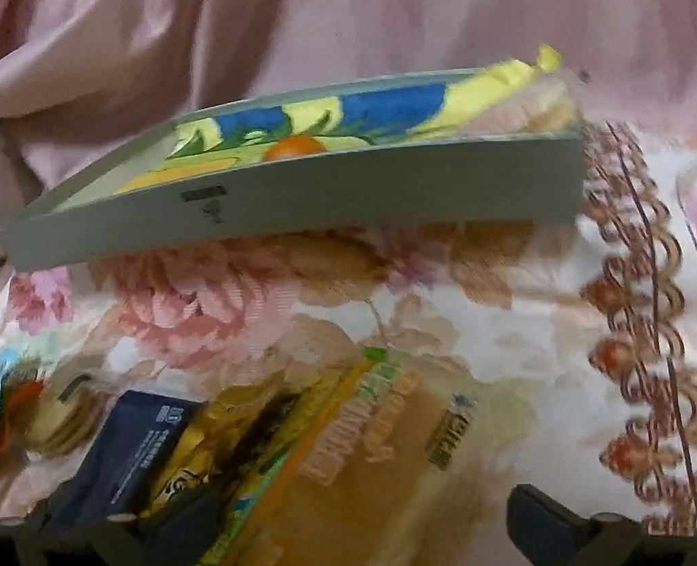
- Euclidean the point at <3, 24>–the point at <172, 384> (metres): 0.537
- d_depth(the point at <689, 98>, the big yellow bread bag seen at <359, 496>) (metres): 0.328
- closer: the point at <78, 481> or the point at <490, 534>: point at <490, 534>
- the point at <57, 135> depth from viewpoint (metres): 0.444
